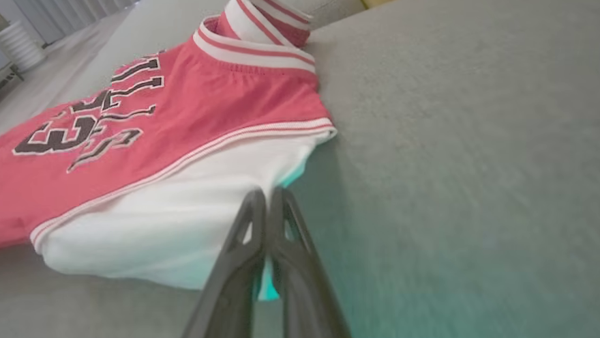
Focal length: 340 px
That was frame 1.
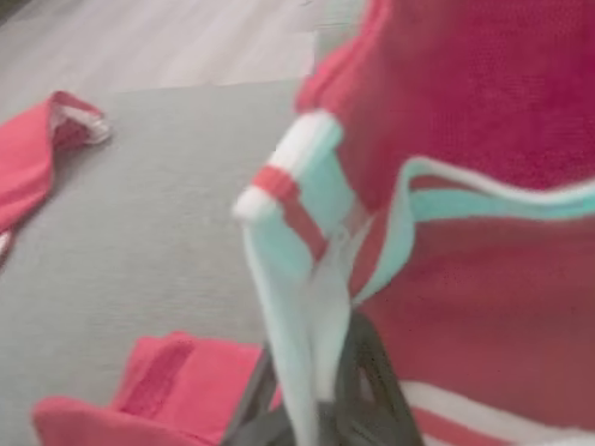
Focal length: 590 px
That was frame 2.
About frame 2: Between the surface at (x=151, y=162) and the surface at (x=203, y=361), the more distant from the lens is the surface at (x=151, y=162).
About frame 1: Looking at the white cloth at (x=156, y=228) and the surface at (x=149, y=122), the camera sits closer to the white cloth at (x=156, y=228).
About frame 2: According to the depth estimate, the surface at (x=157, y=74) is 59.8 inches from the camera.
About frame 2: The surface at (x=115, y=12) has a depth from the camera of 77.4 inches.
